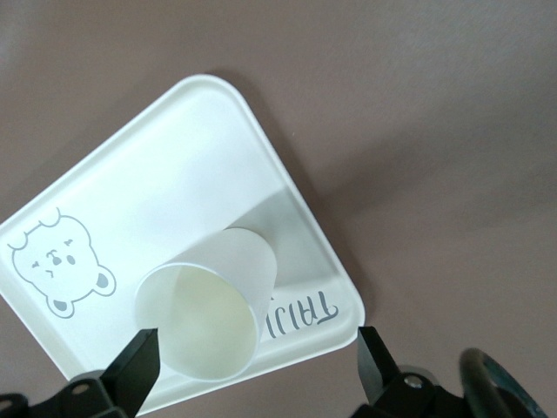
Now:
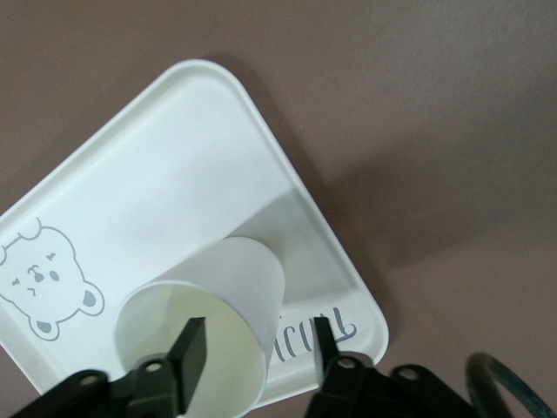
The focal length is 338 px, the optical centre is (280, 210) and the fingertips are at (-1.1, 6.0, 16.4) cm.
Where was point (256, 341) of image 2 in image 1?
[252, 318]
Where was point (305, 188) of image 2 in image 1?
[295, 187]
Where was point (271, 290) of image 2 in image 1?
[266, 275]
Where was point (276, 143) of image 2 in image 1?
[271, 148]
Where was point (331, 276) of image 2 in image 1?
[316, 263]
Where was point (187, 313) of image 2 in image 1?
[194, 292]
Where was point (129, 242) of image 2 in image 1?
[140, 231]
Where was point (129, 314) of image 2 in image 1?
[145, 291]
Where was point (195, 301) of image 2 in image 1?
[201, 281]
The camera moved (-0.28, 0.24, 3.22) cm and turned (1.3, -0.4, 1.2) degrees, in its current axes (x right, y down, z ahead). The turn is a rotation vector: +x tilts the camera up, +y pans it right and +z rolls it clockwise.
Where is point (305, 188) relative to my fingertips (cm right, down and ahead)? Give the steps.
Same point in image 1: (295, 187)
Lens distortion: small
With the camera's turn undone = (295, 187) rotated by (-1.3, 0.4, -1.2) degrees = (297, 194)
Shift in x = 297 - 305 = -8 px, too small to triangulate
Depth by eye ≈ 19.8 cm
Right of the camera = (x - centre x) * depth / focal length = (305 - 280) * 19.8 / 338 = 1.5 cm
Down from the camera = (y - centre y) * depth / focal length = (188 - 210) * 19.8 / 338 = -1.3 cm
Offset = (right, down, depth) - fingertips = (1.5, -1.3, 19.8) - (-1.1, 6.0, 16.4) = (2.6, -7.3, 3.4) cm
Between the fingers? no
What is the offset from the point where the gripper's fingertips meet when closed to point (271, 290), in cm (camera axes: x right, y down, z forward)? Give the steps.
Same point in image 1: (266, 275)
Lens distortion: small
With the camera's turn undone = (266, 275) rotated by (-1.3, 0.4, -1.2) degrees = (270, 283)
Shift in y = 283 - 290 = -7 px, too small to triangulate
Depth by eye ≈ 17.7 cm
Right of the camera = (x - centre x) * depth / focal length = (271 - 280) * 17.7 / 338 = -0.5 cm
Down from the camera = (y - centre y) * depth / focal length = (290 - 210) * 17.7 / 338 = 4.2 cm
Offset = (right, down, depth) - fingertips = (-0.5, 4.2, 17.7) - (-1.1, 6.0, 16.4) = (0.6, -1.8, 1.3) cm
Between the fingers? no
